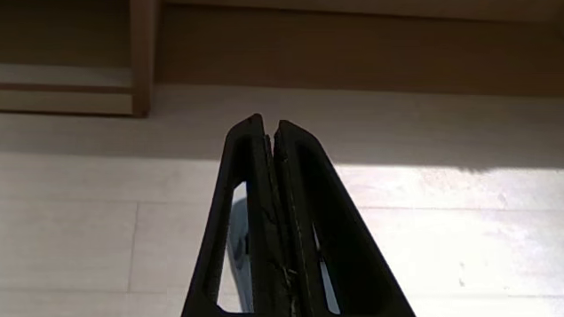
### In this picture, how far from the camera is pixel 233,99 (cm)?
~127.9 centimetres

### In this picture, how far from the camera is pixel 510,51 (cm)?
~161.7 centimetres

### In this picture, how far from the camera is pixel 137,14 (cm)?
~104.8 centimetres

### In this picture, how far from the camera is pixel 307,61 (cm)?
~143.8 centimetres

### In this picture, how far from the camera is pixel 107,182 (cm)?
~103.3 centimetres

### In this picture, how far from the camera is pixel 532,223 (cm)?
~110.9 centimetres

